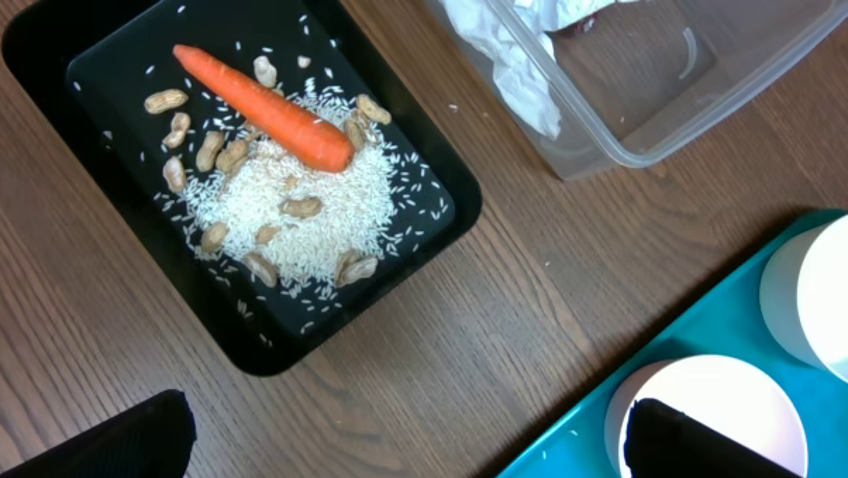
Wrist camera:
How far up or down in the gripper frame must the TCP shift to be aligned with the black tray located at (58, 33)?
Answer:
72 millimetres up.
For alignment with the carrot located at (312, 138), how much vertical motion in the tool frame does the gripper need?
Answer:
11 millimetres up.
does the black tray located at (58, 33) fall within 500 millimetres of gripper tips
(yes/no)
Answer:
Yes.
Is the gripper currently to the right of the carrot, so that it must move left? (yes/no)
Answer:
Yes.
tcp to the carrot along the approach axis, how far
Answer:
219 millimetres.
